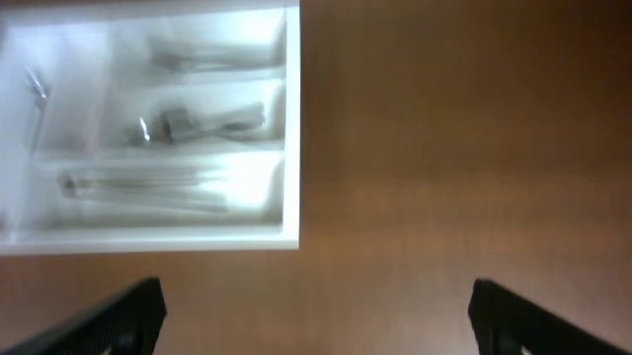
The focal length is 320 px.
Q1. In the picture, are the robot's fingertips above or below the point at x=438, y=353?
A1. Above

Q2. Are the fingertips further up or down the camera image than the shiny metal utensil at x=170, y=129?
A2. Down

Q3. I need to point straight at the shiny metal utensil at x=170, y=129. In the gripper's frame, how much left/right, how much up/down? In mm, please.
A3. Left by 215mm; down by 63mm

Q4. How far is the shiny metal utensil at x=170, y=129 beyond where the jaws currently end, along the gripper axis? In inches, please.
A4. Roughly 15.3in

